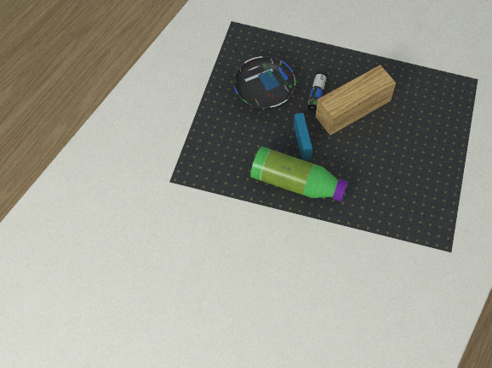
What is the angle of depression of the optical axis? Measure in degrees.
approximately 64°
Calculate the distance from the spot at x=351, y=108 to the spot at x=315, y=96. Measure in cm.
approximately 7 centimetres
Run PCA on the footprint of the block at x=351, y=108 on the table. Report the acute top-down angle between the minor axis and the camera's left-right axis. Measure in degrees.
approximately 61°
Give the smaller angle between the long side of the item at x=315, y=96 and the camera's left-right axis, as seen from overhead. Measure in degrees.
approximately 74°
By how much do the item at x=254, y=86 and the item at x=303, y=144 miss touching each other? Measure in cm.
approximately 3 centimetres
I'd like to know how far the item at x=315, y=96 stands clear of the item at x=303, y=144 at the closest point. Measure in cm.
approximately 3 centimetres
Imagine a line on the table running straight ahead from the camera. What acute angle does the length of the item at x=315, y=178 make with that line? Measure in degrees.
approximately 66°
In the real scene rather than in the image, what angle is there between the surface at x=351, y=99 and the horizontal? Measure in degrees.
approximately 0°
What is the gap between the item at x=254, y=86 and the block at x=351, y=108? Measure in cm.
approximately 4 centimetres
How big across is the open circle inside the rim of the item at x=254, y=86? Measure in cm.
approximately 9 centimetres
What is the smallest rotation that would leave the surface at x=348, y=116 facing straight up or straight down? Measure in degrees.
approximately 90°
